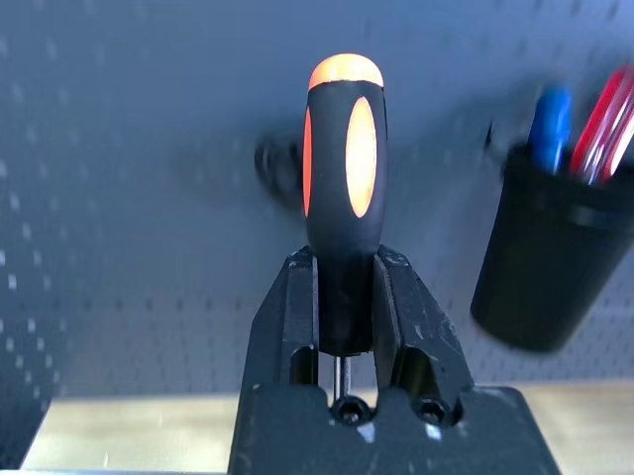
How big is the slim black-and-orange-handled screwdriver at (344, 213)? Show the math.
True span ≈ 9.0 cm
Edge pixels: (344, 54), (344, 356)
Apparent span = 356 - 54 = 302 px
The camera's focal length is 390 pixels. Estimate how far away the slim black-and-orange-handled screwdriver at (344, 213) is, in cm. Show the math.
Depth = focal length · true span / apparent span = 390 · 9.0 / 302 = 11.6 cm
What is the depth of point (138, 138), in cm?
24.5
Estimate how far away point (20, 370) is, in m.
0.349
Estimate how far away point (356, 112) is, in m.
0.110
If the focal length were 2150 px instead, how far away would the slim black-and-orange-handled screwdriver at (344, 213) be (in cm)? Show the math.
Depth = focal length · true span / apparent span = 2150 · 9.0 / 302 = 64.1 cm
